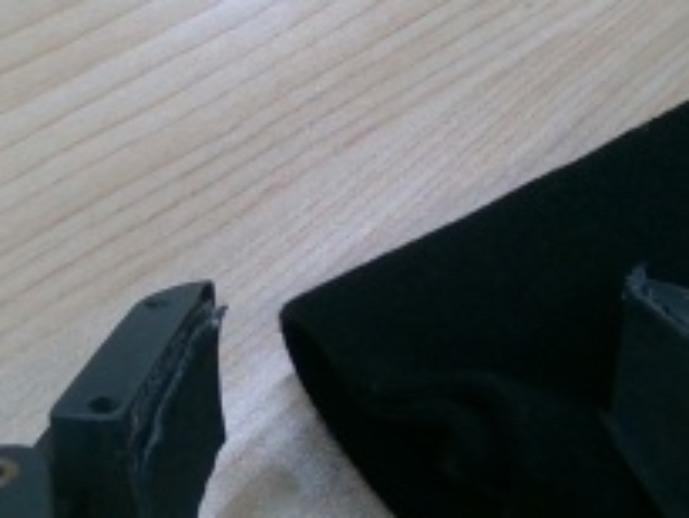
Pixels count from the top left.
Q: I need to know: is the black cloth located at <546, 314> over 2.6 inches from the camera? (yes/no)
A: yes
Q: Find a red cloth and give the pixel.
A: The camera can't see the red cloth from here.
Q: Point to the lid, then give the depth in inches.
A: I can't find the lid in this picture.
